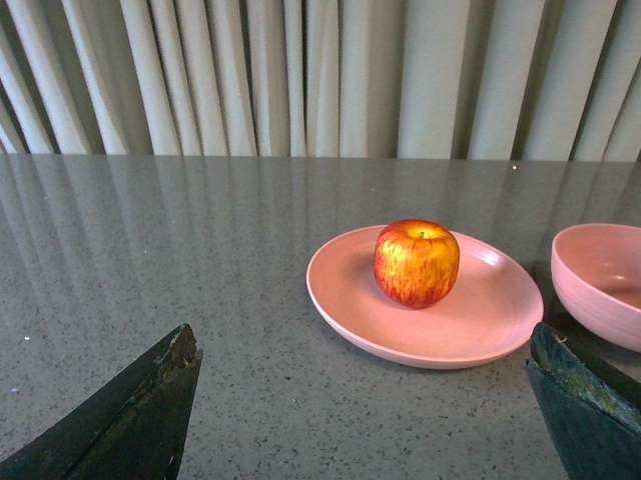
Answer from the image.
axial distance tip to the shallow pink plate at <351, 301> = 198 millimetres
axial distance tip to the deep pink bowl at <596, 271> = 223 millimetres
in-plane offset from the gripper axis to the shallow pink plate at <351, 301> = Right: 18 millimetres, down: 145 millimetres
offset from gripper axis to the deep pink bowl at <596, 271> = Right: 243 millimetres, down: 131 millimetres
